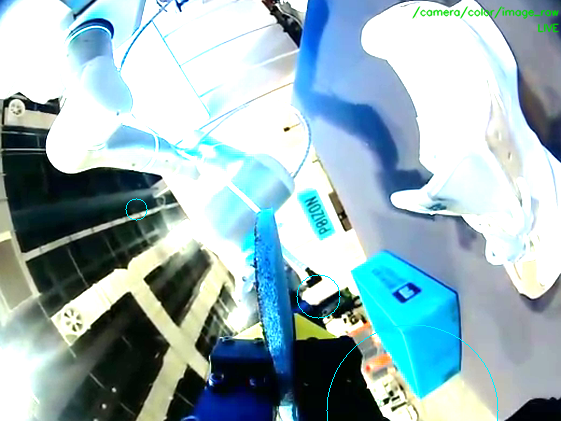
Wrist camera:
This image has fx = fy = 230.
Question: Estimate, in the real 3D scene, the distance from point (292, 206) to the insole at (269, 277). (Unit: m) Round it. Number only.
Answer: 2.2

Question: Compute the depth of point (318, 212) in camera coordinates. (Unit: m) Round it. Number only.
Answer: 1.8

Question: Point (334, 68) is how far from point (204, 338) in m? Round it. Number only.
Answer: 6.3

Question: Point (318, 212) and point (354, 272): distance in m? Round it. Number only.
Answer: 1.1

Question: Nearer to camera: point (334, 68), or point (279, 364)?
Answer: point (279, 364)

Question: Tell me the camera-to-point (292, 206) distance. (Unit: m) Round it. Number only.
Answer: 2.3

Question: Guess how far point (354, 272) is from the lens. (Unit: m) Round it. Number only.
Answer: 0.7

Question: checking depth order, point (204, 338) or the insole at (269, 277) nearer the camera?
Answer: insole at (269, 277)

